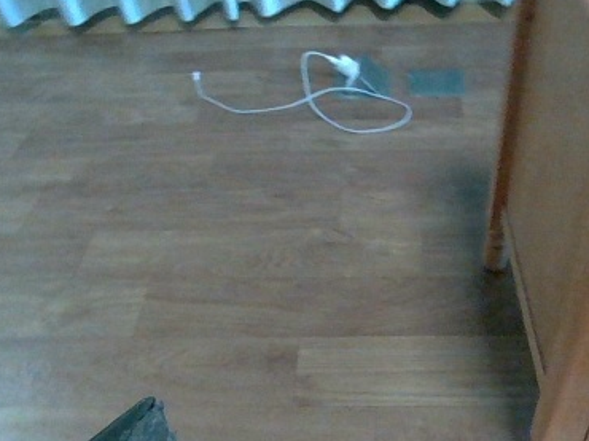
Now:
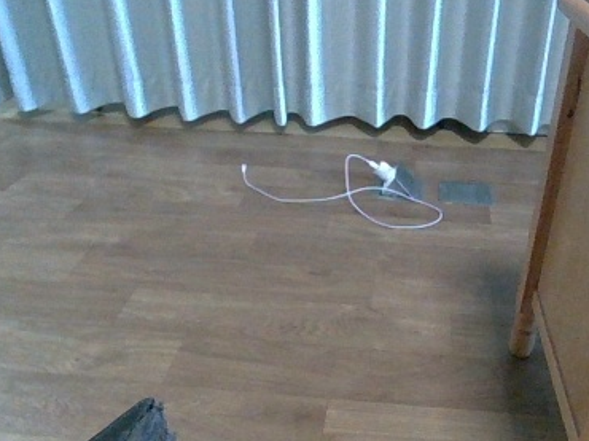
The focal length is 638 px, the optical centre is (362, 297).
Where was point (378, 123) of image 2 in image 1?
[337, 6]
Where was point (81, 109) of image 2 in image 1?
[13, 21]
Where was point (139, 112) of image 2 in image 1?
[76, 18]
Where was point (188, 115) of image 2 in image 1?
[130, 17]
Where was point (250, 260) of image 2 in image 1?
[211, 186]
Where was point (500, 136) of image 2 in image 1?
[472, 6]
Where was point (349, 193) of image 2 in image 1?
[310, 97]
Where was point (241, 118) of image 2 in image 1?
[188, 15]
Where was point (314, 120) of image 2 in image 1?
[268, 9]
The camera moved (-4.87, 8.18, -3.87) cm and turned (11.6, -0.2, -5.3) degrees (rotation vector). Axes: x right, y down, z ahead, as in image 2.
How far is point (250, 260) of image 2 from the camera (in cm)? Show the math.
Same point in image 1: (211, 186)
Lens distortion: small
With the camera's turn undone = (211, 186) rotated by (-11.6, 0.2, 5.3) degrees = (221, 303)
Parallax in y = 303 - 260 = 43 px
Pixels from centre = 303 - 297 = 6 px
Depth = (focal length · move down - pixels from centre · move ahead) / parallax = (638 · 8.18 - 6 · (-3.87)) / 43 = (5218.84 - (-23.22)) / 43 = 5242.06 / 43 = 121.9 cm
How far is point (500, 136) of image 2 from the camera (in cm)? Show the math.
Same point in image 1: (472, 6)
Lens distortion: small
With the camera's turn undone = (472, 6) rotated by (-11.6, 0.2, 5.3) degrees = (486, 161)
Parallax in y = 161 - 136 = 25 px
Pixels from centre = 161 - 297 = -136 px
Depth = (focal length · move down - pixels from centre · move ahead) / parallax = (638 · 8.18 - (-136) · (-3.87)) / 25 = (5218.84 - 526.32) / 25 = 4692.52 / 25 = 187.7 cm
